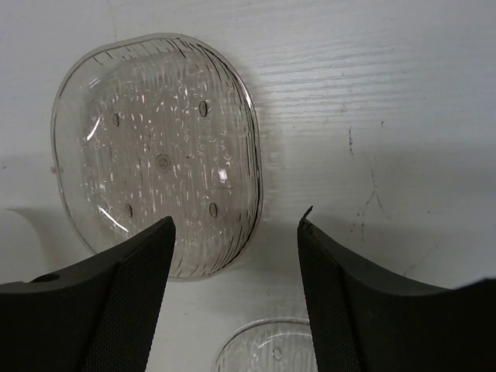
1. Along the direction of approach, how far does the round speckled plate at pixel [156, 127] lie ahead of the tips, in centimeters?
7.4 cm
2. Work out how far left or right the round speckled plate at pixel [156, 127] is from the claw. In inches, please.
Left: 2.1 in
